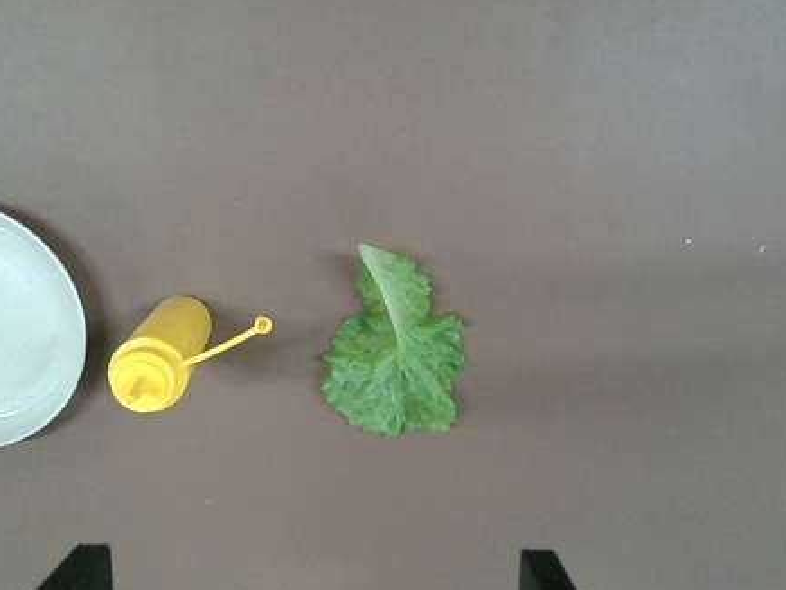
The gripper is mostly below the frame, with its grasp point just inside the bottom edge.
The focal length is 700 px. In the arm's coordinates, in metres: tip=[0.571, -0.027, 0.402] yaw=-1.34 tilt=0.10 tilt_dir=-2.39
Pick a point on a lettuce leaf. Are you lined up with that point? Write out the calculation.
Lettuce leaf: at (396, 355)
Where the gripper would land: (323, 284)
Error right in the image ≈ 0.056 m
Error up in the image ≈ -0.054 m
Image right, in the arm's axes = (cos(yaw), sin(yaw)) = (cos(-1.34), sin(-1.34)) = (0.229, -0.973)
Image up, in the arm's axes = (-sin(yaw), cos(yaw)) = (0.973, 0.229)
Move = error right × image right + error up × image up = 0.056 × (0.229, -0.973) + (-0.054) × (0.973, 0.229) = (-0.040, -0.067) m
Goal = tip + move = (0.571, -0.027) + (-0.040, -0.067) = (0.531, -0.094) m
Distance to move = √((-0.040)² + (-0.067)²) = 0.078 m
Lined up (within 0.02 m)? 0.078 ≥ 0.02, so no
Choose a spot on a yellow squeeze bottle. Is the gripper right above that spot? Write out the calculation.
Yellow squeeze bottle: at (153, 364)
Where the gripper would land: (323, 284)
Error right in the image ≈ -0.101 m
Error up in the image ≈ -0.022 m
Image right, in the arm's axes = (cos(yaw), sin(yaw)) = (cos(-1.34), sin(-1.34)) = (0.229, -0.973)
Image up, in the arm's axes = (-sin(yaw), cos(yaw)) = (0.973, 0.229)
Move = error right × image right + error up × image up = -0.101 × (0.229, -0.973) + (-0.022) × (0.973, 0.229) = (-0.045, 0.093) m
Goal = tip + move = (0.571, -0.027) + (-0.045, 0.093) = (0.526, 0.066) m
Distance to move = √((-0.045)² + 0.093²) = 0.103 m
Lined up (within 0.02 m)? 0.103 ≥ 0.02, so no
